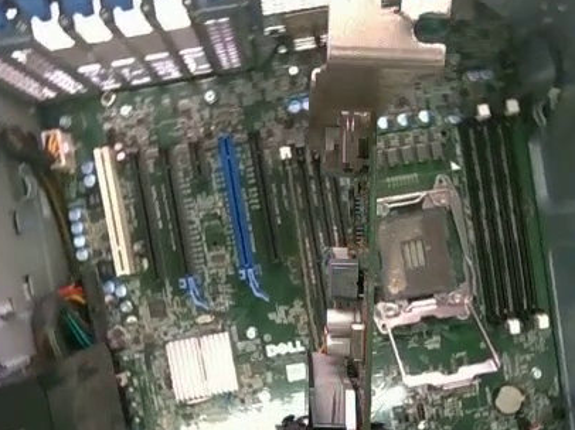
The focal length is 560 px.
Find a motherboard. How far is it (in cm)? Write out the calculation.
Position in the image: (210, 224)
Opposite edges: (102, 287), (536, 218)
Span in pixels = √((536 - 102)² + (287 - 218)²) = 439 px
True span ≈ 30.4 cm
Distance from the camera = focal length · true span / span in pixels = 560 · 30.4 / 439 = 38.8 cm
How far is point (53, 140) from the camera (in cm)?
35.5
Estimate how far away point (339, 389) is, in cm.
14.1
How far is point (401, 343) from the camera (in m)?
0.39
